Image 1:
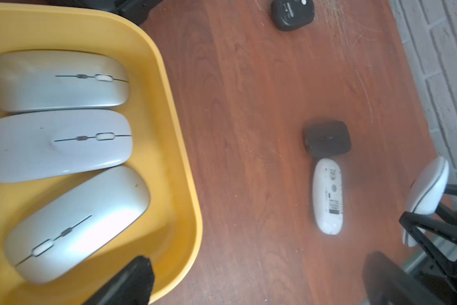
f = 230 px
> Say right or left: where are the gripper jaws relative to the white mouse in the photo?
right
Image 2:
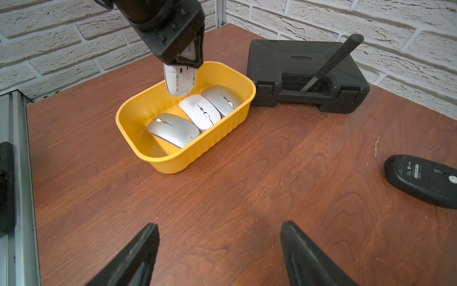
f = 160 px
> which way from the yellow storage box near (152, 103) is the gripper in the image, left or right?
right
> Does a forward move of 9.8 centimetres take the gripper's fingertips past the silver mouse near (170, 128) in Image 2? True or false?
false
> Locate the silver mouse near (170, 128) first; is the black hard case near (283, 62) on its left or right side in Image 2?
right
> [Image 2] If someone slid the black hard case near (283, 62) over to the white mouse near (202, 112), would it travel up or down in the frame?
down
